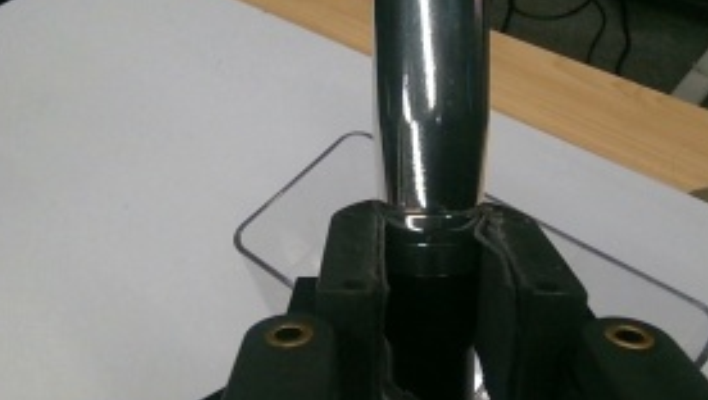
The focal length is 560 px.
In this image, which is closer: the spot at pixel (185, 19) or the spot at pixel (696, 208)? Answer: The spot at pixel (696, 208)
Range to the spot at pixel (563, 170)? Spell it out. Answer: Thirty-one centimetres
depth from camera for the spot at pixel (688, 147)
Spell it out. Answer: Thirty-four centimetres
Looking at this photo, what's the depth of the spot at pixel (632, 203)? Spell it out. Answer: Twenty-nine centimetres
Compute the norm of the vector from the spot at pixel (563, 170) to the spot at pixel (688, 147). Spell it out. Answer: Ten centimetres
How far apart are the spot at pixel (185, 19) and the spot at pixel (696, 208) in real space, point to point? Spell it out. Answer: Thirty-eight centimetres
